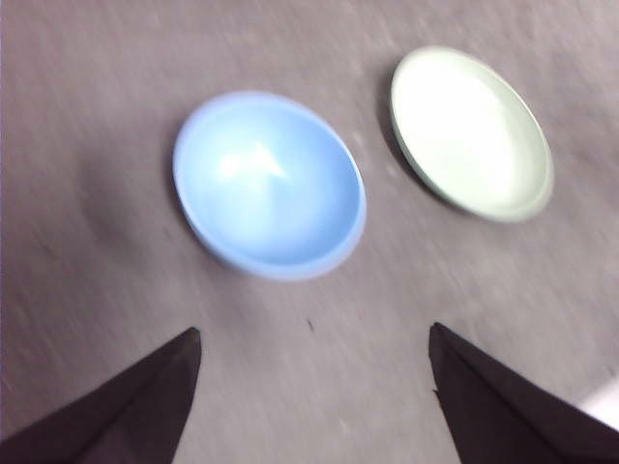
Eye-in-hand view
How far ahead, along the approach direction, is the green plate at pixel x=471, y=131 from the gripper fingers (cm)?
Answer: Still 40.3 centimeters.
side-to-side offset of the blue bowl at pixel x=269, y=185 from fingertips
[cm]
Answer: For the blue bowl at pixel x=269, y=185: 4.0 centimeters to the left.
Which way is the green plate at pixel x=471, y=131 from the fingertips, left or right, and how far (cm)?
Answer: Just about 17.4 centimeters to the right.
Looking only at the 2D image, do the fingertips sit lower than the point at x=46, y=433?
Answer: No.
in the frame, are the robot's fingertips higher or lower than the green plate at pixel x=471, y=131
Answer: In the frame, the robot's fingertips appear lower than the green plate at pixel x=471, y=131.
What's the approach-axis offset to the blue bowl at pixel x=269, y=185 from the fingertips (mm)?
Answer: About 250 millimeters, forward only.
